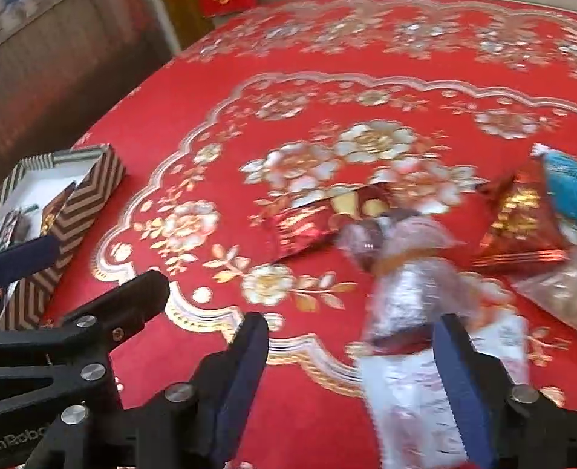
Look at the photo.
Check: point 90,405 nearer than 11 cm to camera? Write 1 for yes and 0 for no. 1
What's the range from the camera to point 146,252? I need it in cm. 26.6 cm
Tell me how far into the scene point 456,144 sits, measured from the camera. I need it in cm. 24.6 cm
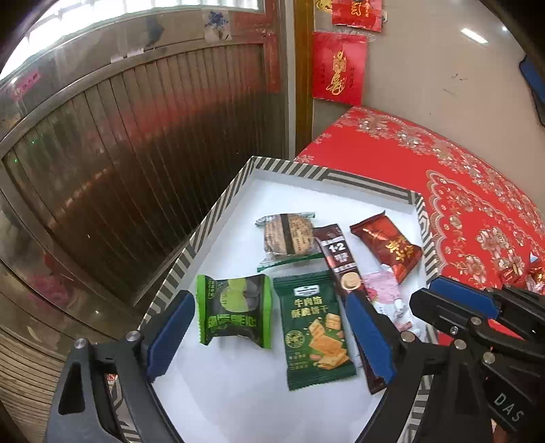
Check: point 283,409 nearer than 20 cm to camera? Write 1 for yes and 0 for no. 1
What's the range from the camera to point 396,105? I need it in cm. 47.9 cm
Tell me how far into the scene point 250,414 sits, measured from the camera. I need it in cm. 11.3 cm
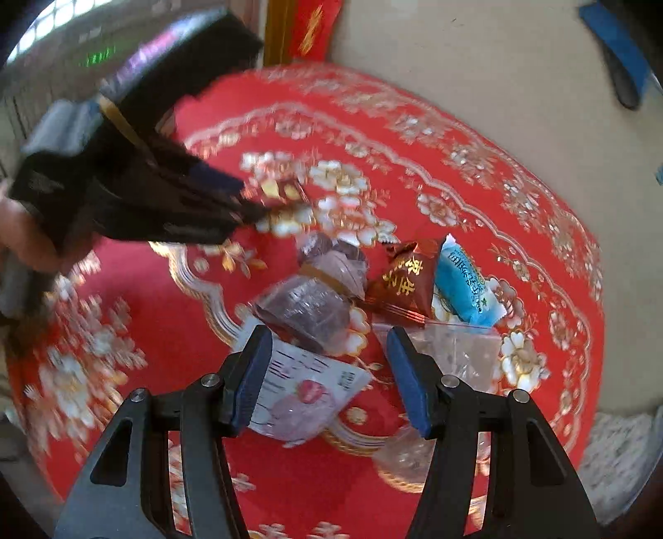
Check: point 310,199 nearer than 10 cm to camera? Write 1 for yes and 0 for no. 0
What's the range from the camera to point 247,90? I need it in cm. 35.7 cm
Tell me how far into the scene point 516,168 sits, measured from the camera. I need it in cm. 36.6 cm
